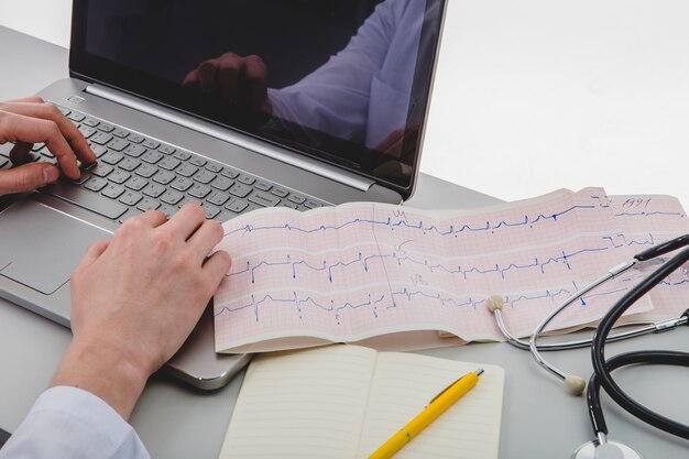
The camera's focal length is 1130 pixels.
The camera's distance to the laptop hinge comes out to 40.5 inches.
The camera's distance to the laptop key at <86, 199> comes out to 37.4 inches.
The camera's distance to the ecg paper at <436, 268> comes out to 35.3 inches.
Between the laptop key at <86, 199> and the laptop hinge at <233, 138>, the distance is 6.0 inches.
